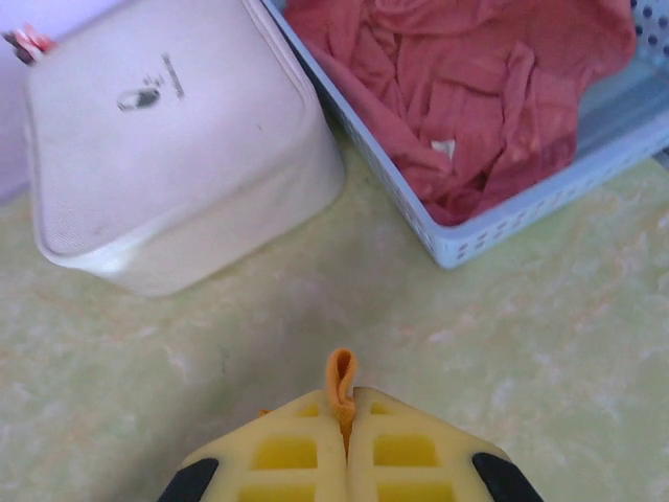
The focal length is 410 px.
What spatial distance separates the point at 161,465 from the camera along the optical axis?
0.975ft

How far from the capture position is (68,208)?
0.970 feet

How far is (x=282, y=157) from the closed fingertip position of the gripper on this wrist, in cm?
21.2

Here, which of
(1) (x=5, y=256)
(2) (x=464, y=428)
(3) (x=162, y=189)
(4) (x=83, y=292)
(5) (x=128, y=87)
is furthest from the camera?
(1) (x=5, y=256)

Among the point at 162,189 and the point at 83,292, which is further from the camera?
the point at 83,292

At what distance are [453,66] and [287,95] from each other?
16.7 centimetres

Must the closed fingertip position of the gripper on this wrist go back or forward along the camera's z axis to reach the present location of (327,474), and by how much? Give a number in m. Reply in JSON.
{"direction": "back", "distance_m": 0.033}

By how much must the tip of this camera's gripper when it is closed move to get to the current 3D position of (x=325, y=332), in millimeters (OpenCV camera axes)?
(-11, 24, 216)

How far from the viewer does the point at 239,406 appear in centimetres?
30.1

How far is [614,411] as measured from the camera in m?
0.246

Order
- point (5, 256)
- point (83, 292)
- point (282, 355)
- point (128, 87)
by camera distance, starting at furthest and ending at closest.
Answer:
point (5, 256) > point (83, 292) > point (128, 87) > point (282, 355)

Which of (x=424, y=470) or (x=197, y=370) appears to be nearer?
(x=424, y=470)

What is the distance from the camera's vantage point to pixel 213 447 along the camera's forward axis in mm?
68

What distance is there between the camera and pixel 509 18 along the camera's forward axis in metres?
0.363

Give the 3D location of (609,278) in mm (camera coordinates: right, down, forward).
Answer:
(187, 19, 276)

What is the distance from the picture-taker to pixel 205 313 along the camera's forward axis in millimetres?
339

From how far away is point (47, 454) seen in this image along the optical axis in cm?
32.2

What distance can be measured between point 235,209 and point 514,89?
22.7cm

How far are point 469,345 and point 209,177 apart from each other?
0.699 ft

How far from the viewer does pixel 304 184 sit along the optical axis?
30.8 centimetres

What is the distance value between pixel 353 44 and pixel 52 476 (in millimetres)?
449

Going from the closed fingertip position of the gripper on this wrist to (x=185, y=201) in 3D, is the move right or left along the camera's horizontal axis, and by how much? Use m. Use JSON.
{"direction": "left", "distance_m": 0.105}

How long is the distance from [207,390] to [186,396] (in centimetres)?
1.8

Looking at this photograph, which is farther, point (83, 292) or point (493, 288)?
point (83, 292)

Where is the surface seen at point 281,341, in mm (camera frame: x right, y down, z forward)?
(-43, 69, 313)

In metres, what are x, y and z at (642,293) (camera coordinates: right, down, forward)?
(0.203, 0.028, 0.268)

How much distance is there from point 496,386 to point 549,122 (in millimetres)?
192
